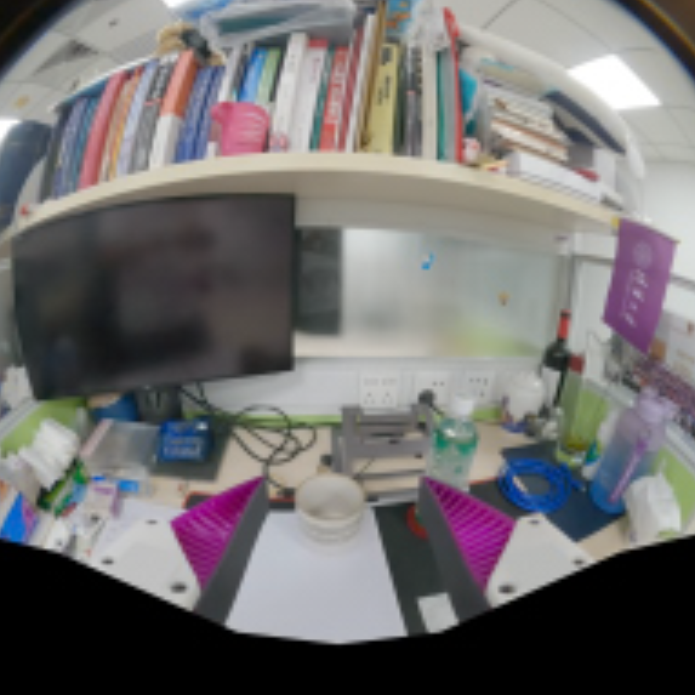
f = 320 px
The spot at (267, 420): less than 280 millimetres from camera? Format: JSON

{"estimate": false}

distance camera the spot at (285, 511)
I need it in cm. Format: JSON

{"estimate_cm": 43.4}

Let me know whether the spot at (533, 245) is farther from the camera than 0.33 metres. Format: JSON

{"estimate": true}

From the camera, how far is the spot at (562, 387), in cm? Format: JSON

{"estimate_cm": 61.3}

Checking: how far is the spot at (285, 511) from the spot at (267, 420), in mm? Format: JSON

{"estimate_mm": 258}

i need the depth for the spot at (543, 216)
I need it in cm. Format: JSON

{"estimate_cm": 44.6}

